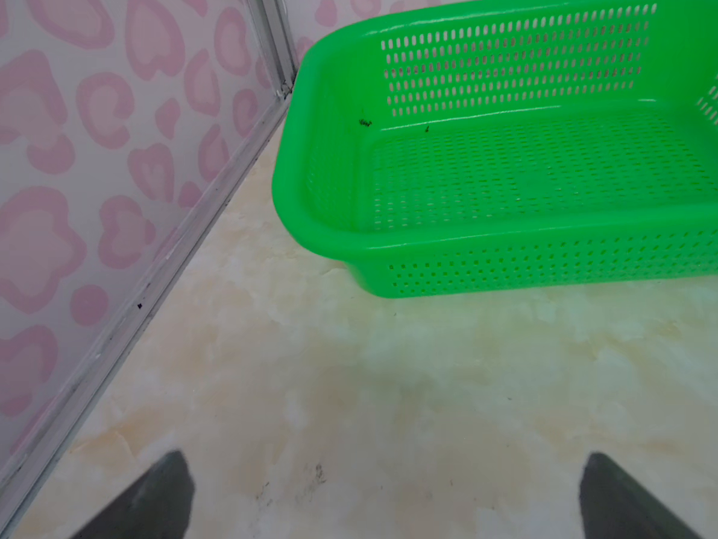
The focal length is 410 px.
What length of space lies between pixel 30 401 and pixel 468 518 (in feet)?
1.101

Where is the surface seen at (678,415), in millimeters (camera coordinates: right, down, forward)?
(181, 77, 224)

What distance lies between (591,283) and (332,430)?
0.657 ft

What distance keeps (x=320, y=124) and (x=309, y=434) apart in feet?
0.673

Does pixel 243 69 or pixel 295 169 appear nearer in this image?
pixel 295 169

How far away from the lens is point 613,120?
36.5 centimetres

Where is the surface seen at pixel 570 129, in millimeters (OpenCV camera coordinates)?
(201, -125, 368)

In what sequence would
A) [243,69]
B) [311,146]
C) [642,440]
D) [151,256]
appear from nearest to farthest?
[642,440] < [311,146] < [151,256] < [243,69]

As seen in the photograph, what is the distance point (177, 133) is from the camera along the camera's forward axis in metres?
0.430

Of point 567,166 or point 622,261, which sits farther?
point 567,166

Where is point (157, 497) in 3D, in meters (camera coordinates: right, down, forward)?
(-0.040, 0.043, 0.087)

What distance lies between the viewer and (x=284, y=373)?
28.2cm

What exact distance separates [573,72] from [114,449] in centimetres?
46.5

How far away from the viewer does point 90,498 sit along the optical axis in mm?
257

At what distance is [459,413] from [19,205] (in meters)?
0.337

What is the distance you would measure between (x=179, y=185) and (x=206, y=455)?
0.930ft

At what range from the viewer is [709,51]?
32.0cm

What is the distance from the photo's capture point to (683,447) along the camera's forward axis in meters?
0.214

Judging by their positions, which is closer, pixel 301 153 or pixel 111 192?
pixel 301 153

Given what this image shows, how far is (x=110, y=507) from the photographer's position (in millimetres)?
82

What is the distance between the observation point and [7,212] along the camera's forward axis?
11.89 inches

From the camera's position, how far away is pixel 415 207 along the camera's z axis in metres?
0.346

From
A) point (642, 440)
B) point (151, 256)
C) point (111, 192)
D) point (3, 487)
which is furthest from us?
point (151, 256)
